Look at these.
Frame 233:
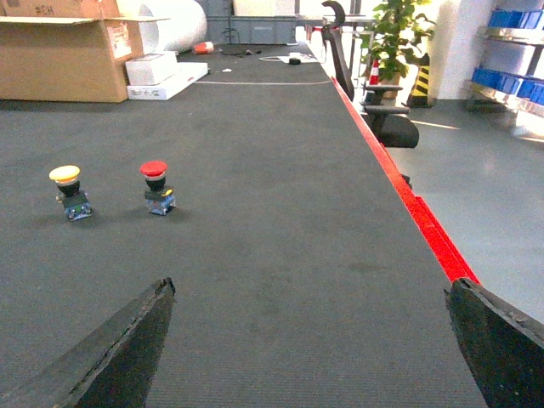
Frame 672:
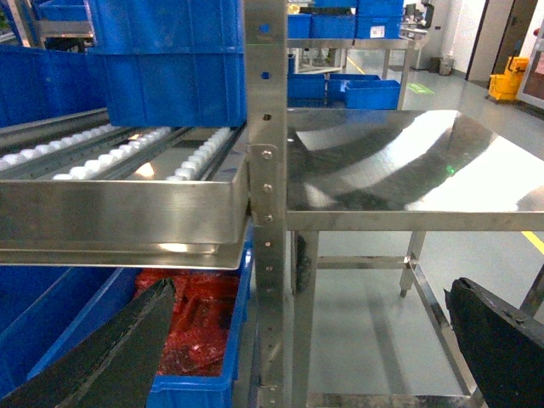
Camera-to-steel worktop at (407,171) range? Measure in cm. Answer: It's 69 centimeters away.
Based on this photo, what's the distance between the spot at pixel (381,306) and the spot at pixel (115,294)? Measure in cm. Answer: roughly 103 centimeters
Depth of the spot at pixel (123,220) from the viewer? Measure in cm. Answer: 34 centimeters from the camera.
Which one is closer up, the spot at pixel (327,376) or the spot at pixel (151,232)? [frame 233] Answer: The spot at pixel (327,376).
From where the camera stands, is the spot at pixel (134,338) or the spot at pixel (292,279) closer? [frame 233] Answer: Looks like the spot at pixel (134,338).
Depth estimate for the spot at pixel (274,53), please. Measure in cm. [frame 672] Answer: Its depth is about 39 centimeters.
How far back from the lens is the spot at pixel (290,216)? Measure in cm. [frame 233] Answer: Somewhere near 55 centimeters.
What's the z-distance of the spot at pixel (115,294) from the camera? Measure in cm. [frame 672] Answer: 85 centimeters from the camera.
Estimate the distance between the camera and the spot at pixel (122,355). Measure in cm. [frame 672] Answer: About 7 centimeters from the camera.
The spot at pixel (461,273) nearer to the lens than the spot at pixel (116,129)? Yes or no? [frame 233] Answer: Yes
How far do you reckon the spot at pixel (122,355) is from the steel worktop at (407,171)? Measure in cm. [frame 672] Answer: It comes to 69 centimeters.
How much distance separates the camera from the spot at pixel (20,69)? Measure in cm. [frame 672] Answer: It's roughly 72 centimeters from the lens.
